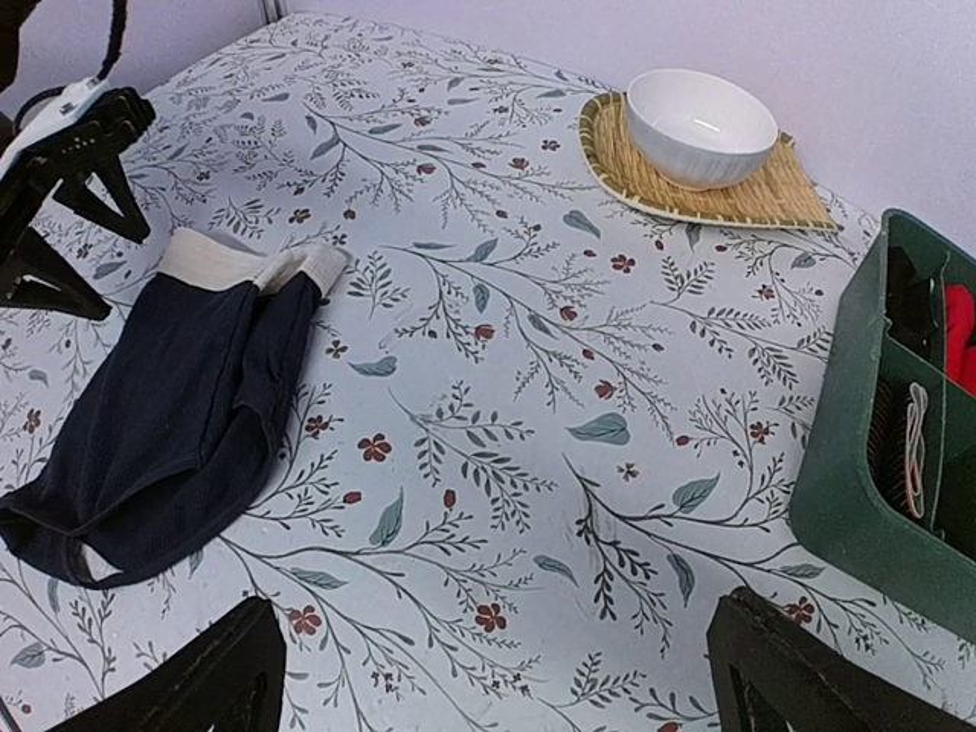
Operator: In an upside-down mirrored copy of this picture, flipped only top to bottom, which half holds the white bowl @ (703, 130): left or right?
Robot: Right.
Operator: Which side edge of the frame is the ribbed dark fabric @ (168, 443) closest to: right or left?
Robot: Left.
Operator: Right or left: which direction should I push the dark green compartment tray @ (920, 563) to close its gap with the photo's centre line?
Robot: Left.
